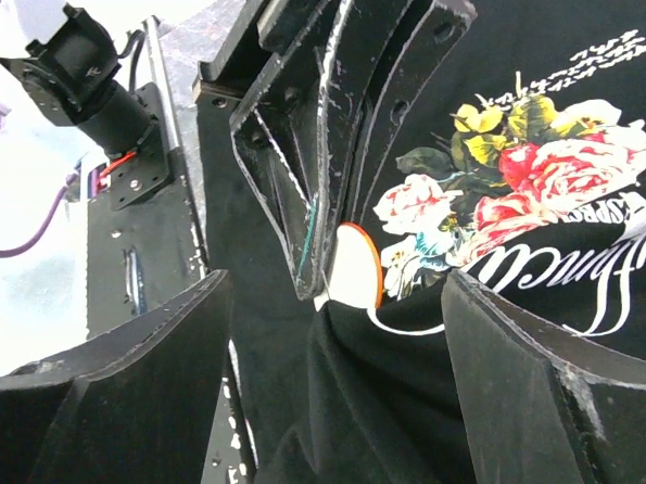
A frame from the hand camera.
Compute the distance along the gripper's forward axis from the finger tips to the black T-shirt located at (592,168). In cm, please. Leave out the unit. 13.3
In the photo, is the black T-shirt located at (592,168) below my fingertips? no
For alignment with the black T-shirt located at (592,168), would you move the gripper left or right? right
